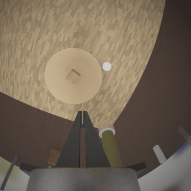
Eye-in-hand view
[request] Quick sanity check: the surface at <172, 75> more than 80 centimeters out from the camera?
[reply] yes
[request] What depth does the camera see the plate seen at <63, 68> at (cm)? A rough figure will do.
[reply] 35 centimeters
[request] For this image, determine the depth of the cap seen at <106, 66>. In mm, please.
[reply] 333 millimeters
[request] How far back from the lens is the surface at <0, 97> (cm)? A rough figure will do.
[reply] 97 centimeters
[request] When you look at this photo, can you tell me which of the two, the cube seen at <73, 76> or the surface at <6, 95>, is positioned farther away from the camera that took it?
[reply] the surface at <6, 95>
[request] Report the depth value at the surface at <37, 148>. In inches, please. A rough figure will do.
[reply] 59 inches
